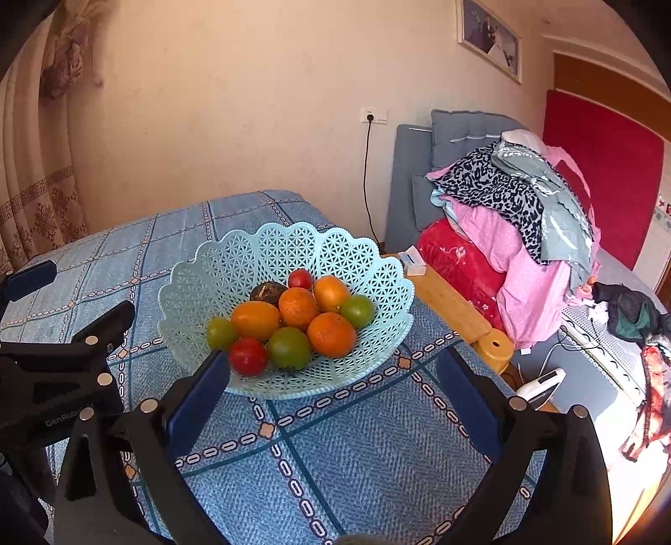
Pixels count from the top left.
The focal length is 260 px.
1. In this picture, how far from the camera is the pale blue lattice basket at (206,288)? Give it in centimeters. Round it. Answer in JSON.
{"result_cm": 24}
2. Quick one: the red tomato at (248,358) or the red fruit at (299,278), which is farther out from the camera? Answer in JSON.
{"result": "red fruit"}
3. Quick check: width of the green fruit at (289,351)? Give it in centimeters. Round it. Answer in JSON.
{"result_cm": 3}
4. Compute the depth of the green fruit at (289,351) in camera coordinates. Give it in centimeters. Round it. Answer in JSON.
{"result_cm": 18}
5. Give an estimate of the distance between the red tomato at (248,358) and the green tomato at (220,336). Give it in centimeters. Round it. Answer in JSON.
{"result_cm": 3}
